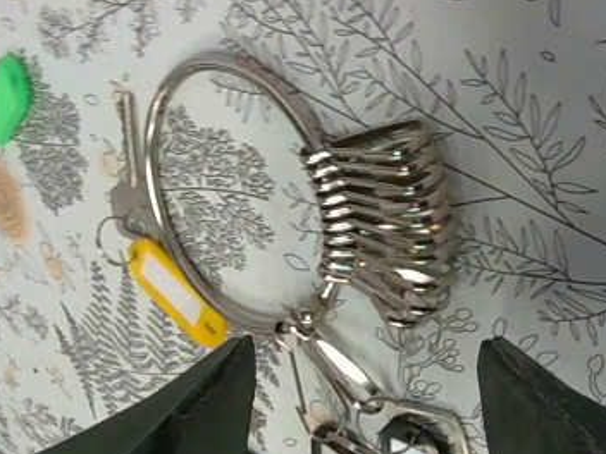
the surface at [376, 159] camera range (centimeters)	15.6
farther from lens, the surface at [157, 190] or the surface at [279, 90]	surface at [157, 190]
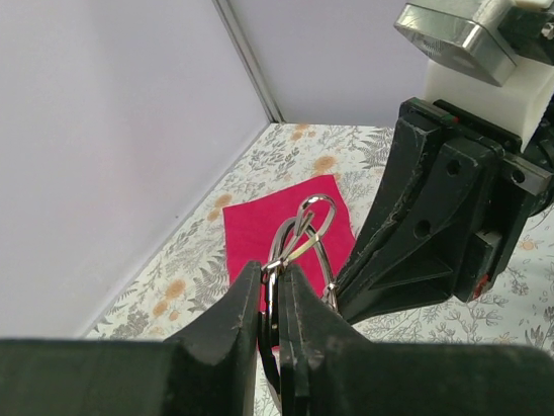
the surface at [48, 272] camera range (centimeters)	66.0
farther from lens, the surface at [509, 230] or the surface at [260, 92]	surface at [260, 92]
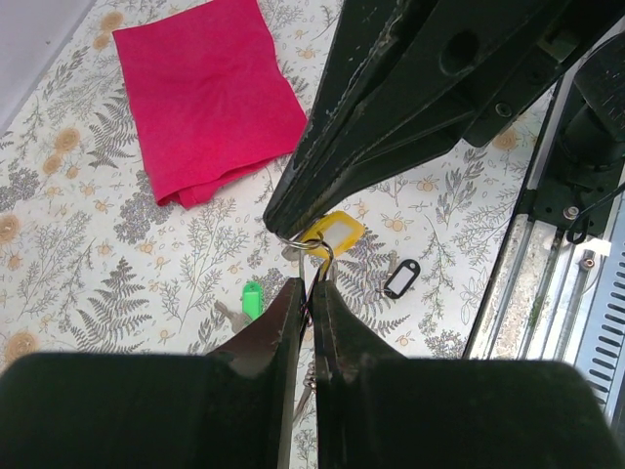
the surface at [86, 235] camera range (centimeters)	48.6
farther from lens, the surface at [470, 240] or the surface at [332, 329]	surface at [470, 240]
